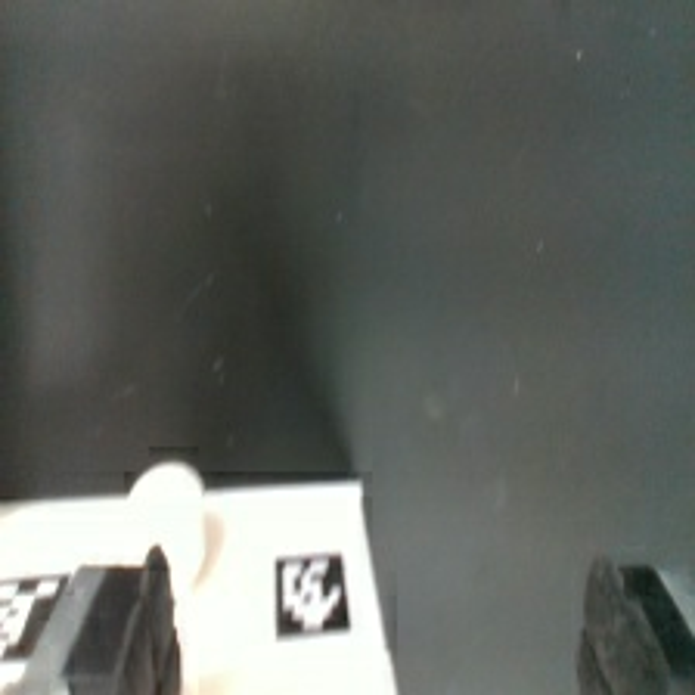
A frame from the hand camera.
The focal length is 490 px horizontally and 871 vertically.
Seen from the camera, which is farther off, the spot at pixel (38, 501) or the small round knob near (169, 507)? The spot at pixel (38, 501), I'd say.
Out of the spot at pixel (178, 435) and the spot at pixel (224, 634), which is closer in? Going with the spot at pixel (224, 634).
Does the spot at pixel (637, 128) lie beyond 0.3 meters of the camera? Return a boolean. False
